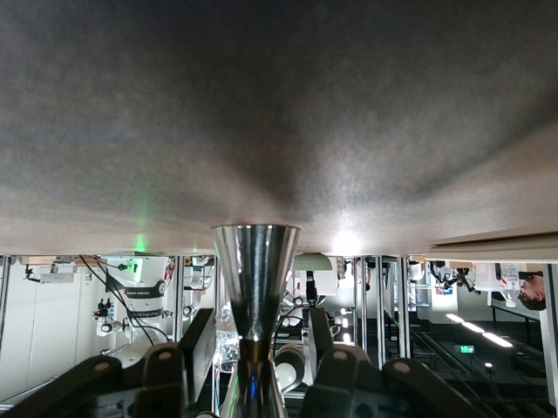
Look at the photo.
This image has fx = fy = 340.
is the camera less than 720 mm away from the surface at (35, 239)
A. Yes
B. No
A
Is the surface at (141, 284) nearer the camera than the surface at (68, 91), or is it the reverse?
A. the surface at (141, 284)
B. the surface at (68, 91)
B
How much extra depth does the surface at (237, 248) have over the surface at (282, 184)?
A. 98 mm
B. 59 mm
B
